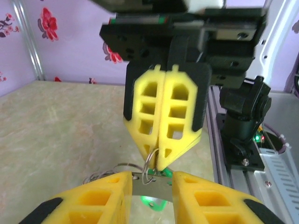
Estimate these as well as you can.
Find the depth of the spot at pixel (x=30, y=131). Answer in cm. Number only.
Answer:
46.3
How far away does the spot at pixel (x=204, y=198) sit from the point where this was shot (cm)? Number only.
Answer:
7.3
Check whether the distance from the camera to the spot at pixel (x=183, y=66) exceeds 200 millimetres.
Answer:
Nope
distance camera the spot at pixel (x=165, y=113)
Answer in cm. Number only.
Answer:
11.1
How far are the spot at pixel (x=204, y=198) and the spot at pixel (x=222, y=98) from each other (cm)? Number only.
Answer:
32.9
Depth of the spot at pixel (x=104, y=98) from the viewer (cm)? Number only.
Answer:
62.2
